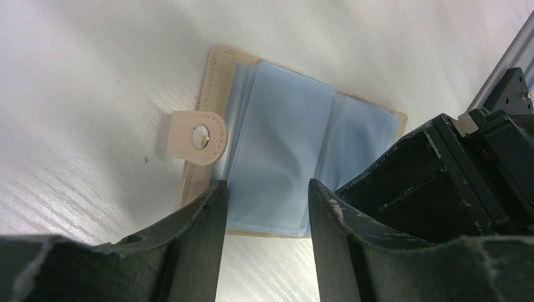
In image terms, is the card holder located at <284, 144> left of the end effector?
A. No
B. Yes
A
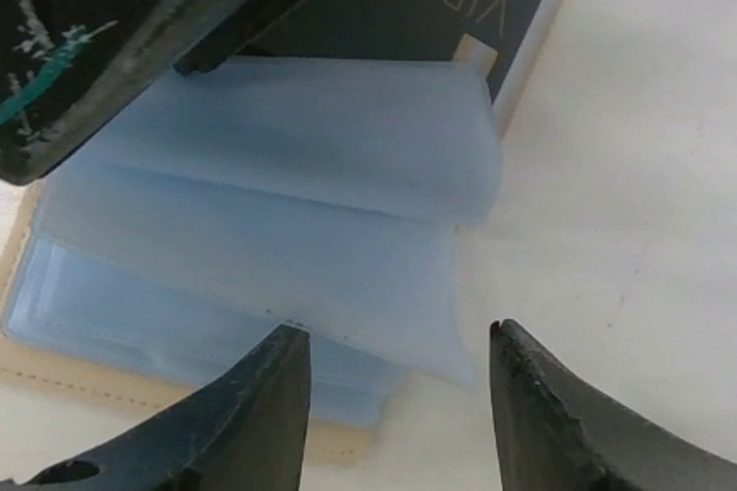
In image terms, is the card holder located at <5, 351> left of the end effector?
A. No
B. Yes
B
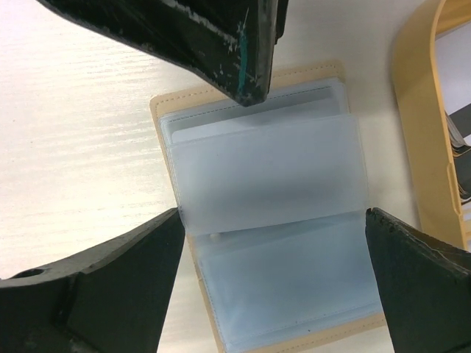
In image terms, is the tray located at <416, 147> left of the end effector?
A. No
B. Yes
A
